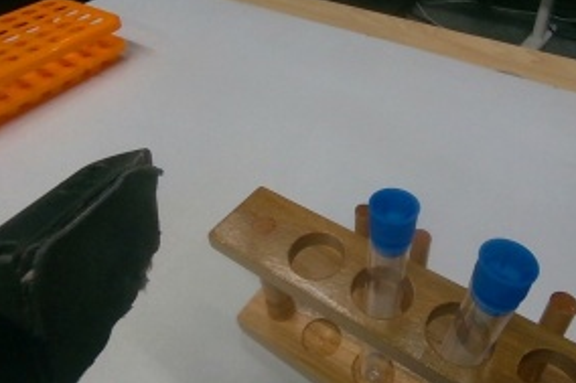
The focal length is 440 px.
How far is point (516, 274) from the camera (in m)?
0.12
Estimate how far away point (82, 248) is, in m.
0.06
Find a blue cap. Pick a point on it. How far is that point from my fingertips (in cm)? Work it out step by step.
Where the fingertips would meet: pixel (360, 166), depth ≈ 11.2 cm
Blue cap: pixel (394, 205), depth ≈ 14.3 cm
Forward = object depth − fingertip depth = 14.3 − 11.2 = 3.1 cm
Right of the fingertips ≈ 1.3 cm
Down from the fingertips ≈ 1.4 cm
Total distance = √(forward² + right² + down²) = √(3.1² + 1.3² + 1.4²) = 3.6 cm
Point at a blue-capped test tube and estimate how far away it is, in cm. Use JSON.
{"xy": [508, 264], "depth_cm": 12.4}
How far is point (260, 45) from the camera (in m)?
0.49
